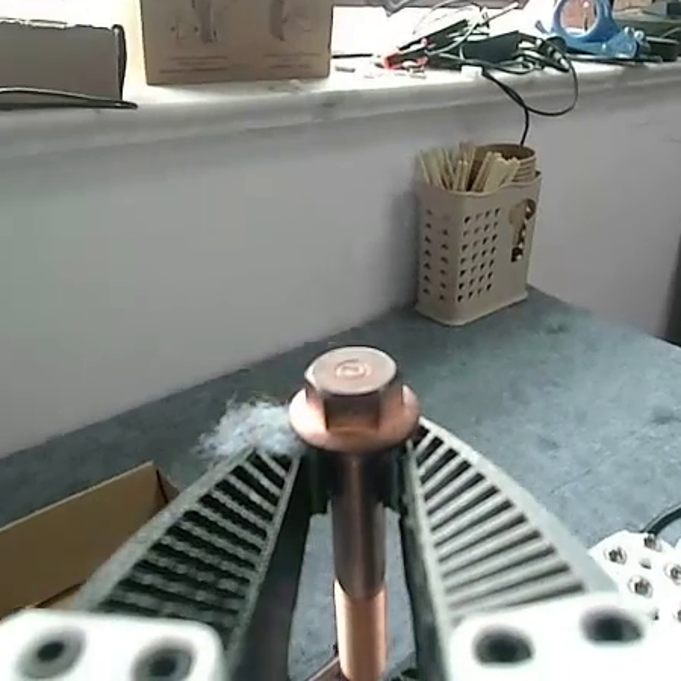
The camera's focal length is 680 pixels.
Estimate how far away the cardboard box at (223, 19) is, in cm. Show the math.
Physical span: about 18.2 cm
Edges: (132, 19), (332, 19)
Apparent span = 332 - 132 = 200 px
Distance = focal length * physical span / apparent span = 680 * 18.2 / 200 = 61.9 cm
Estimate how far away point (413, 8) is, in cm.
123.1
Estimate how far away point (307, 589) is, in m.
0.434
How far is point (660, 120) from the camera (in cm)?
103.7
